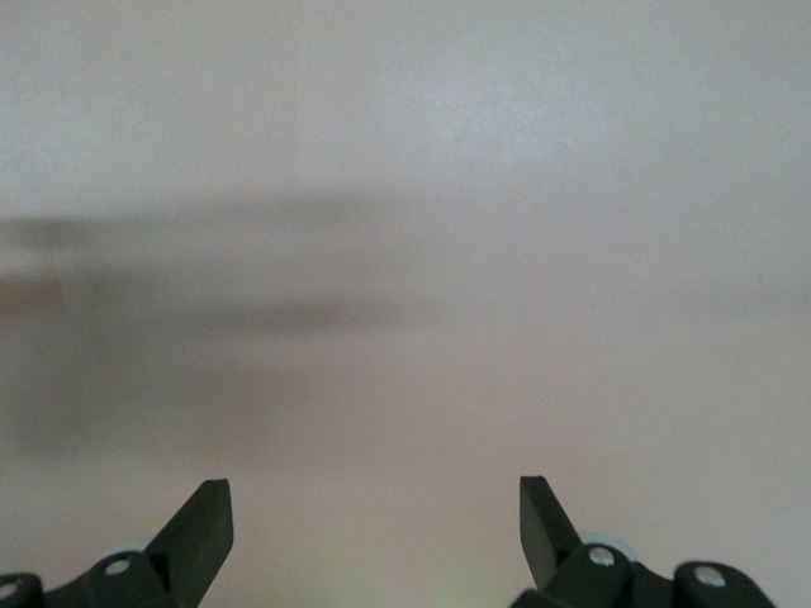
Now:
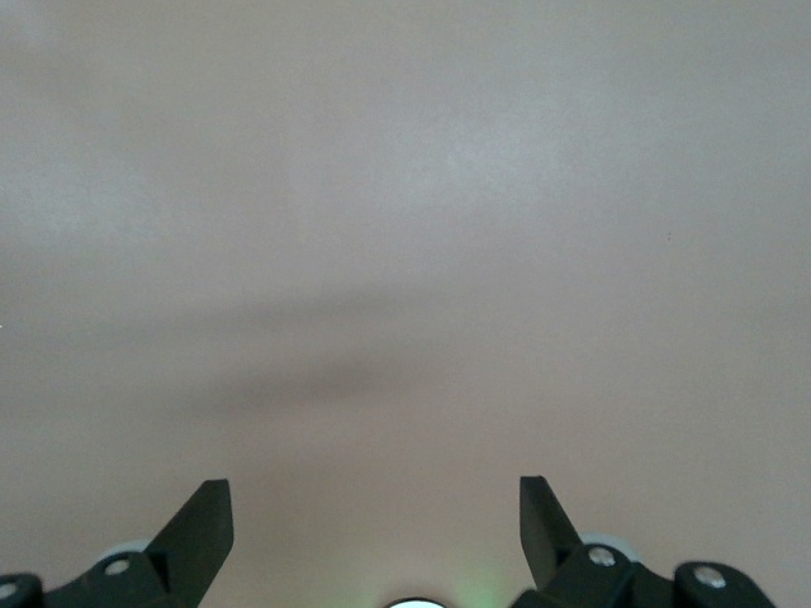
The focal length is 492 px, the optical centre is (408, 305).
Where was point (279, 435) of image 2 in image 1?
[260, 468]
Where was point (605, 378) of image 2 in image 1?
[650, 437]
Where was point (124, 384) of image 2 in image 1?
[73, 396]
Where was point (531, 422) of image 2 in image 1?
[557, 478]
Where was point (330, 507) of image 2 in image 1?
[313, 548]
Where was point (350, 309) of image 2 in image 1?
[357, 334]
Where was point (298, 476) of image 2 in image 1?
[279, 514]
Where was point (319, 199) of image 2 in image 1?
[330, 195]
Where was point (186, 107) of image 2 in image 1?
[159, 52]
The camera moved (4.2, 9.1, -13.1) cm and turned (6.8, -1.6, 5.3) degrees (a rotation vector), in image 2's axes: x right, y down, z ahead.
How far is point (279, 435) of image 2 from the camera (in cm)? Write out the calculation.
Match in image 1: (260, 468)
Lens distortion: small
With the camera's turn undone = (260, 468) rotated by (-6.8, 1.6, -5.3) degrees = (287, 547)
Shift in y = 547 - 435 = 112 px
Pixels from centre = 547 - 305 = 242 px
Depth = (focal length · move down - pixels from centre · move ahead) / shift = (492 · 9.1 - 242 · (-13.1)) / 112 = (4477.2 - (-3170.2)) / 112 = 7647.4 / 112 = 68.3 cm
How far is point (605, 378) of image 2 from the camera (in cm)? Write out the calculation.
Match in image 1: (650, 437)
Lens distortion: small
With the camera's turn undone = (650, 437) rotated by (-6.8, 1.6, -5.3) degrees = (692, 479)
Shift in y = 479 - 378 = 101 px
Pixels from centre = 479 - 305 = 174 px
Depth = (focal length · move down - pixels from centre · move ahead) / shift = (492 · 9.1 - 174 · (-13.1)) / 101 = (4477.2 - (-2279.4)) / 101 = 6756.6 / 101 = 66.9 cm
